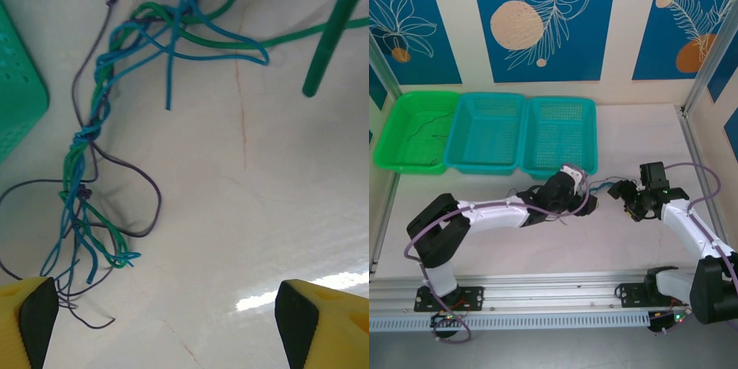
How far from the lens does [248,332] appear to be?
7.32 inches

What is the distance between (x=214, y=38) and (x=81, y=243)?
180 millimetres

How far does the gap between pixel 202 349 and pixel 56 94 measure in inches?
8.16

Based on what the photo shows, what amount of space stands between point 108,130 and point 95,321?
0.178m

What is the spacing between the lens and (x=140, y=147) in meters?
0.186

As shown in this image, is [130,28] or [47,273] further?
[47,273]

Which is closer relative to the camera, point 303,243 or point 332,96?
point 332,96

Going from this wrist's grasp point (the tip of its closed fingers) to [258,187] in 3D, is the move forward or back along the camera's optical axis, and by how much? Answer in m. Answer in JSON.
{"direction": "forward", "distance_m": 0.063}

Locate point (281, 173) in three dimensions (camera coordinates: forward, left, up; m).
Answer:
(0.149, -0.047, 0.005)

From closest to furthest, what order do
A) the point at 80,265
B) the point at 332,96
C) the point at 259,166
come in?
the point at 332,96 → the point at 259,166 → the point at 80,265

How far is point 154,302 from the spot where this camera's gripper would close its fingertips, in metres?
0.139

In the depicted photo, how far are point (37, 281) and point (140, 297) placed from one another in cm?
15.6

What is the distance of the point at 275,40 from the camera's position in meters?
0.133

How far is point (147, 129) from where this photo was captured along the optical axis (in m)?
0.180

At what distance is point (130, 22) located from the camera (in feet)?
0.520

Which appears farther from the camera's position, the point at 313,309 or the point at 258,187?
the point at 258,187

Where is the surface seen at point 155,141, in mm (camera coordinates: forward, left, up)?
(179, 17, 26)

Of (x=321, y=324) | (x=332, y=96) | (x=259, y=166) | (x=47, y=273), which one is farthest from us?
(x=47, y=273)

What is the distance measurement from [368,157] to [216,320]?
13.1cm

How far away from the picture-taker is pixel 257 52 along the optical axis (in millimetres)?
138

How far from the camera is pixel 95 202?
0.222m

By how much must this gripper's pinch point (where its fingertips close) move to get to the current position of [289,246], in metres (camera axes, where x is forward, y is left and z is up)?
(0.064, -0.059, 0.002)

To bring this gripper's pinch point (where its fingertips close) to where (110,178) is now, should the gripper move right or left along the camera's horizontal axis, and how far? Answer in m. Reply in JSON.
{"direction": "left", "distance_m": 0.046}

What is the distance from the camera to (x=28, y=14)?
0.201 m

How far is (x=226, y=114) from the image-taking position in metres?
0.154

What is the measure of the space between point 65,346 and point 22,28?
30.4 centimetres

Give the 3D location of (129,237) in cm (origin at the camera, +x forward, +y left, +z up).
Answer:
(21.4, 3.9, -3.8)
